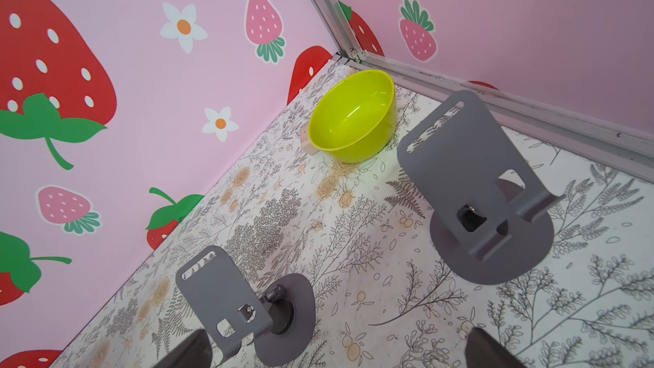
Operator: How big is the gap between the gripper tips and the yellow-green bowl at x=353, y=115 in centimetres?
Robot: 30 centimeters
